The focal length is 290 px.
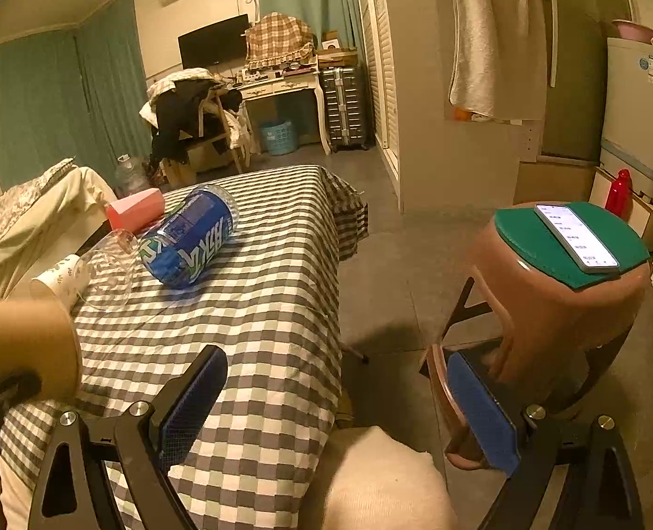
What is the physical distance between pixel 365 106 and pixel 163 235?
7.384ft

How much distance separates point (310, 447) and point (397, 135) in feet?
3.92

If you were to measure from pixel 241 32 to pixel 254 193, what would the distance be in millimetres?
2554

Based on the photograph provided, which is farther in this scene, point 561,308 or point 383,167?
point 383,167

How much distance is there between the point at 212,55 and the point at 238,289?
284.2cm

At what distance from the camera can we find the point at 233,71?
2.15 metres

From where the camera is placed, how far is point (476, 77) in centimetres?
84.9

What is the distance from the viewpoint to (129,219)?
377mm

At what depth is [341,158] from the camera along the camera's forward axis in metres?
2.10

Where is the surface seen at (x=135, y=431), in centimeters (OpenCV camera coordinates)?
(-5.0, 4.3, 5.4)

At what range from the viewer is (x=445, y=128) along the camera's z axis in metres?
1.05

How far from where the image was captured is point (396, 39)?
0.83 meters

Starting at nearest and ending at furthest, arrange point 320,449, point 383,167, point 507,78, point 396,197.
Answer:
point 320,449
point 507,78
point 396,197
point 383,167

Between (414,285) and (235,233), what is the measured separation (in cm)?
72.8

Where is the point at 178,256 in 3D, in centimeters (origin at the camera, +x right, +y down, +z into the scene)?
(-13.2, -0.8, 23.5)

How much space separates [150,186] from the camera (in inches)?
96.70

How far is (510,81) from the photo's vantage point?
32.77 inches

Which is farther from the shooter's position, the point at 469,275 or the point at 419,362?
the point at 419,362

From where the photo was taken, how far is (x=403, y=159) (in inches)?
45.72

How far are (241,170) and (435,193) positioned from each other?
1.40 m

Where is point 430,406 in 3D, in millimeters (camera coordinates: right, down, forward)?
(243, 334, 593)

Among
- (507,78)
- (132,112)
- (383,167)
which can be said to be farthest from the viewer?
(132,112)

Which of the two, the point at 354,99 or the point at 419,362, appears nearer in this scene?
the point at 419,362
